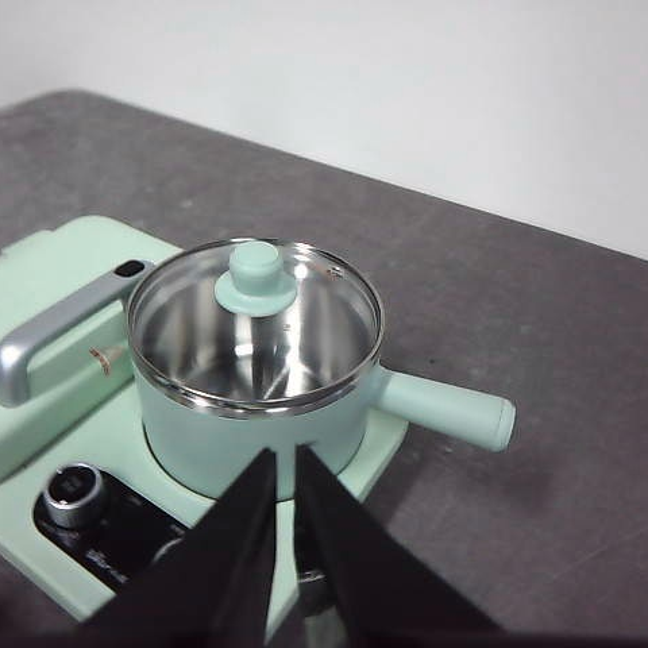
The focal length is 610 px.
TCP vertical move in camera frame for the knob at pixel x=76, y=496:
down
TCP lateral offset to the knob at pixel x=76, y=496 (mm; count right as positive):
-119
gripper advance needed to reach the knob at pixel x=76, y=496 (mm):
187
